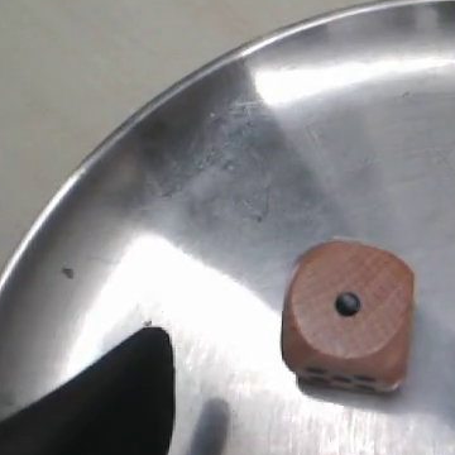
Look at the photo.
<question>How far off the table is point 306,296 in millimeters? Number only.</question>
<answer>28</answer>
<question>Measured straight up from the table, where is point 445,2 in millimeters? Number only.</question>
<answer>19</answer>
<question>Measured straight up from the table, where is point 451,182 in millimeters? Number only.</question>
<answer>0</answer>
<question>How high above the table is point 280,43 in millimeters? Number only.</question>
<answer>18</answer>
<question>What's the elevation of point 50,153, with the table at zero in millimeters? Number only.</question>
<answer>0</answer>
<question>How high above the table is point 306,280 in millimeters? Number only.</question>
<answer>28</answer>
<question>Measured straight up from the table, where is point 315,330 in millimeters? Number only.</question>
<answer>28</answer>
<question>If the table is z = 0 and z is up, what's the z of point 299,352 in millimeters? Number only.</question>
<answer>25</answer>
